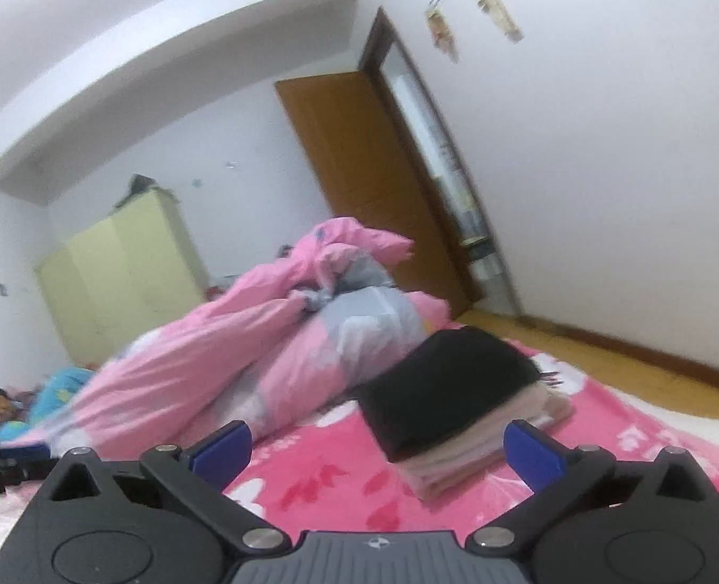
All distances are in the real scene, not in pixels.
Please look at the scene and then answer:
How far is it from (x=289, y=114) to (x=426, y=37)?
1.024 meters

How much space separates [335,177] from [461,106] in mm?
964

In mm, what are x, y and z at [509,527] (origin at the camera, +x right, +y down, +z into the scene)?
(25, 39, 55)

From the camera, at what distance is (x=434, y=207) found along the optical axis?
270.2 centimetres

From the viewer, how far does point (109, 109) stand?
2.358 metres

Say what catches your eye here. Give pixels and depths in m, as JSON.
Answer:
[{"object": "wood floor", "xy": [647, 369], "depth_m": 1.171}, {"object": "pale yellow wardrobe", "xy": [117, 279], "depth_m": 2.143}, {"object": "bunched pink quilt", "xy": [256, 347], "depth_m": 0.874}]

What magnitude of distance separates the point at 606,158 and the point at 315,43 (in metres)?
2.387

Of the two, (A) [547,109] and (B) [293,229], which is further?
(B) [293,229]

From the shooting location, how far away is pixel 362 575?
4.6 centimetres

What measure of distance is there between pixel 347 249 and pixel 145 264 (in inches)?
67.99

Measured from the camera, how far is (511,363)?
46.6cm

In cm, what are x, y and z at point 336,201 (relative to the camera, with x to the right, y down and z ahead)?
(-14.4, -55.2, 238.4)

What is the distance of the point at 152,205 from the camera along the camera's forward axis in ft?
7.136

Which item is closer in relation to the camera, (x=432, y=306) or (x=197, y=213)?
(x=432, y=306)

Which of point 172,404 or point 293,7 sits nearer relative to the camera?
point 172,404

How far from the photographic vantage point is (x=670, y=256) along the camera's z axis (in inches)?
36.35

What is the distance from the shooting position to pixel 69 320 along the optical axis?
6.850ft

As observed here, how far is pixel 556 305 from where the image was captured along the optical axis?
170.6cm
